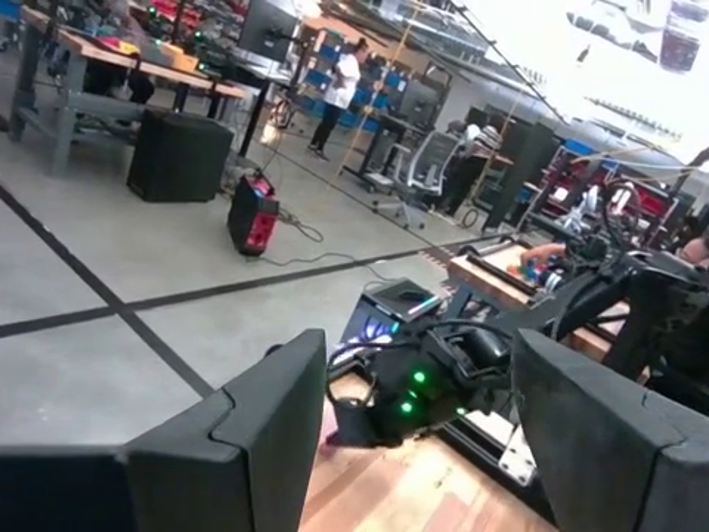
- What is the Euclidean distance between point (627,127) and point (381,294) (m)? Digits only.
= 3.694
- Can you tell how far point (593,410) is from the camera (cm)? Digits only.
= 7.0
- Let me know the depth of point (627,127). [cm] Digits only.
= 444.5
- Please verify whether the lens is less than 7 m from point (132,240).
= yep
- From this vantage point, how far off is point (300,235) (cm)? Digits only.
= 413.9
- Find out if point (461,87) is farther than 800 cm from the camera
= nope
